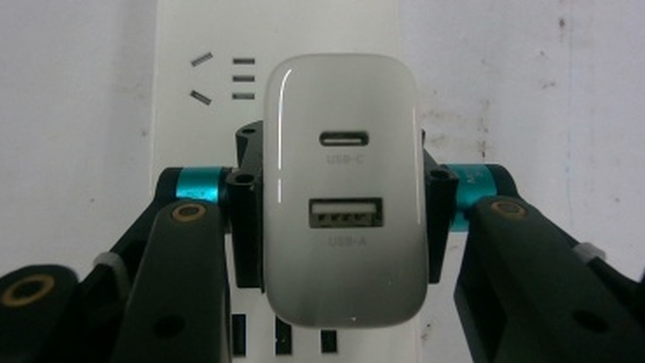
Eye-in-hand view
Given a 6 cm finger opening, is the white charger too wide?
no
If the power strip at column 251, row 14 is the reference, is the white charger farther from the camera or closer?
closer
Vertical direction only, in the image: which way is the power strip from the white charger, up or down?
up
